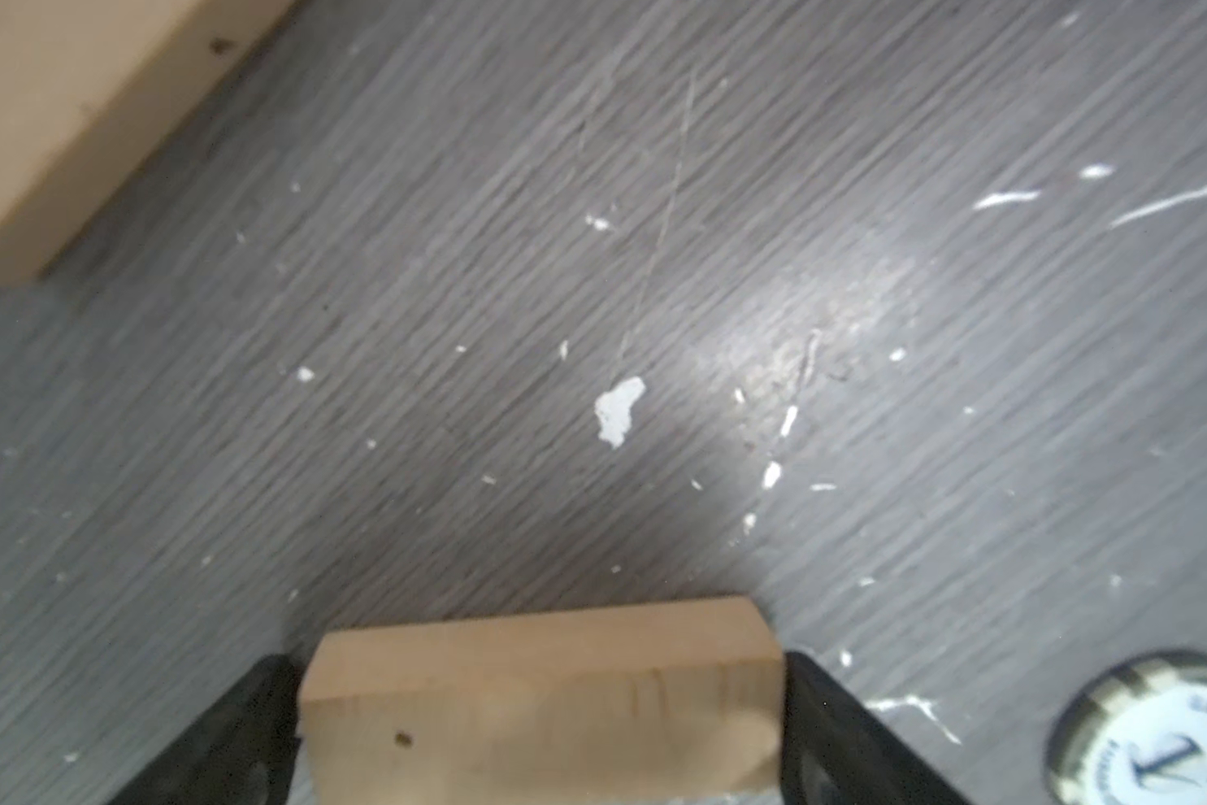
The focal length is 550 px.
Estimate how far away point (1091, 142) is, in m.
0.08
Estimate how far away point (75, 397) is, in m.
0.08
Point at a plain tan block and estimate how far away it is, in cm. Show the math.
Pixel: (582, 709)
Edges: (303, 733), (782, 691)
Size in the image = sqrt((782 - 303)^2 + (733 - 691)^2) = 481 px
True size ≈ 7.2 cm
Depth = focal length * true size / size in the image = 550 * 7.2 / 481 = 8.2 cm
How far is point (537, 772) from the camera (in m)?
0.08
